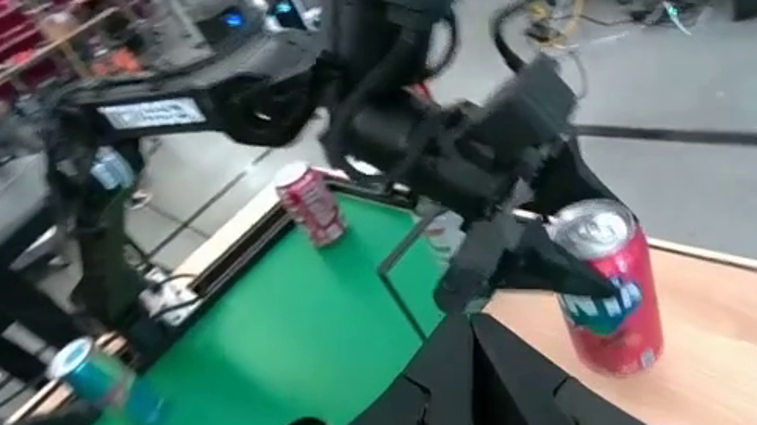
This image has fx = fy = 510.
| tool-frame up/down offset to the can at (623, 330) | down 11.8 cm |
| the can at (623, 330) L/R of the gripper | right |
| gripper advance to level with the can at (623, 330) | 20.8 cm |
